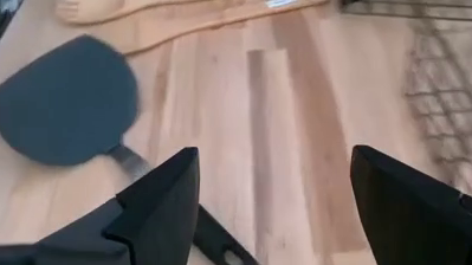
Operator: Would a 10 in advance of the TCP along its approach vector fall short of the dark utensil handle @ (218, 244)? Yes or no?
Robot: no
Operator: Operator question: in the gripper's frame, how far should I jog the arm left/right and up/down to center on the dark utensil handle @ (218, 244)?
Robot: The gripper should go 3.2 cm left and 15.4 cm down.
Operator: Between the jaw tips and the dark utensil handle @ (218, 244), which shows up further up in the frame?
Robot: The jaw tips are further up in the frame.
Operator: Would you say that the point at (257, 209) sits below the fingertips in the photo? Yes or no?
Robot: Yes.
